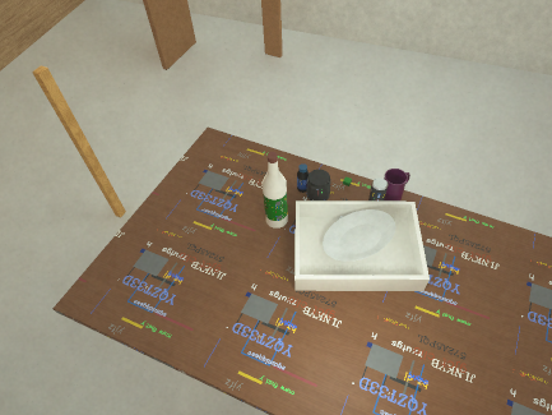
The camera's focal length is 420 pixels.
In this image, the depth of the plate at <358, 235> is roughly 1.33m.
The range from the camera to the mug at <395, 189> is 1.42m.
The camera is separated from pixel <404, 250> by 1.36m.
